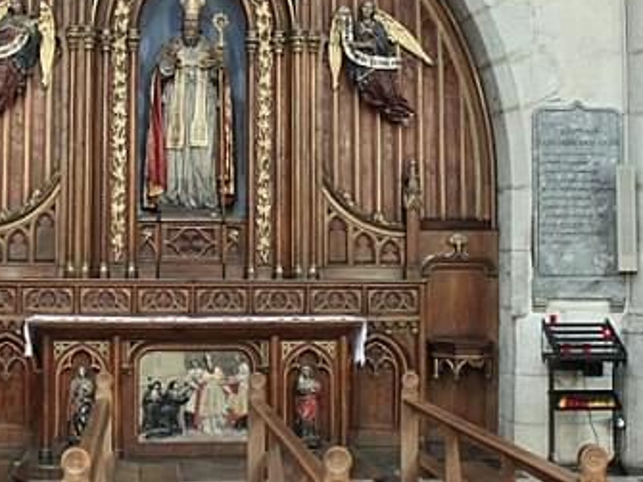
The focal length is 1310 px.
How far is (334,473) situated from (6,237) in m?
5.75

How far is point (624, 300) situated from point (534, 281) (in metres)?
0.62

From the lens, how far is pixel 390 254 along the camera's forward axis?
31.4 ft

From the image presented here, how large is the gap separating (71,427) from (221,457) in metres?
0.99

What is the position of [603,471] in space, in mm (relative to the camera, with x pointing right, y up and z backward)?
(860, -705, -4173)

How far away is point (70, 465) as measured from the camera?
3.35 meters

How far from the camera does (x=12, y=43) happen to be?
9.02 metres

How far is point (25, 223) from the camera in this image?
30.1ft

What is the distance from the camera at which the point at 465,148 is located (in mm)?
9716

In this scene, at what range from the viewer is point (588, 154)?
9273 millimetres

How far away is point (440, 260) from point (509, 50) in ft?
5.10

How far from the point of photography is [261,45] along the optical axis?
947 centimetres

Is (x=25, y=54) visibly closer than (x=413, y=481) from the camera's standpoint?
No

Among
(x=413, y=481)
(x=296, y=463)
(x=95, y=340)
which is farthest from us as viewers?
(x=95, y=340)

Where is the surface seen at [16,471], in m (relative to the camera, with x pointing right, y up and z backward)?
(-1.80, -1.36, -7.66)

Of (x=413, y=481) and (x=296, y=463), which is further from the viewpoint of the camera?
(x=413, y=481)

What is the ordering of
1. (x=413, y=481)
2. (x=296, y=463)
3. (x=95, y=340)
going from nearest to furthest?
(x=296, y=463) < (x=413, y=481) < (x=95, y=340)

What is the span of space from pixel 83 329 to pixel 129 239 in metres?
1.35

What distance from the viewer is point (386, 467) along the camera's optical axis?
8.75 meters

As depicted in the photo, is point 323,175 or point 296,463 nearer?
point 296,463

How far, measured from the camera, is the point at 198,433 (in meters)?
8.26

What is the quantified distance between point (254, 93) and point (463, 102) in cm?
154

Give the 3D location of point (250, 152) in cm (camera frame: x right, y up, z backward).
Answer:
(-52, 64, -945)
